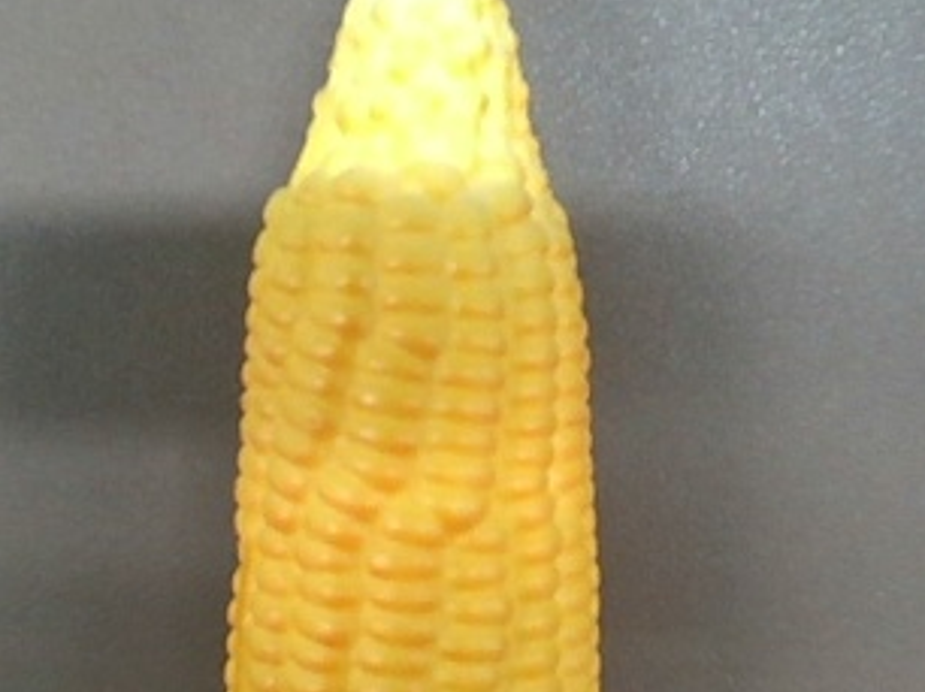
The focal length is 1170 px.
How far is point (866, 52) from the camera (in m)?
0.149
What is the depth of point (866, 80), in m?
0.150
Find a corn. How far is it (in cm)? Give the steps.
Pixel: (409, 657)
Endpoints: (237, 513), (593, 513)
Size in the image = 593 − 237 = 356 px
Actual size ≈ 4.2 cm
Depth = focal length × actual size / size in the image = 1170 × 4.2 / 356 = 13.8 cm
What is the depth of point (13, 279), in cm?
15.7
